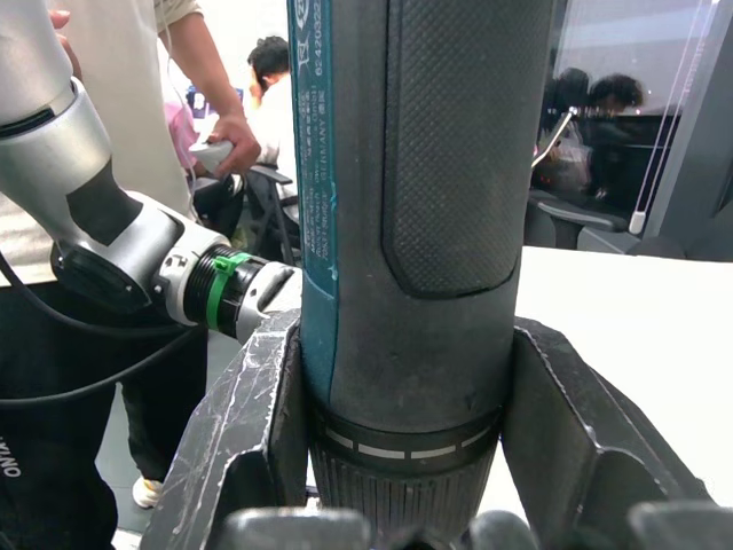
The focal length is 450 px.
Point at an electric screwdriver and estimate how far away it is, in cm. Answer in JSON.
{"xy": [416, 103], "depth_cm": 5.6}
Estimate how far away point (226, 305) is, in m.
0.277
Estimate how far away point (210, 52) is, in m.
0.771
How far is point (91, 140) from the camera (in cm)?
25.2
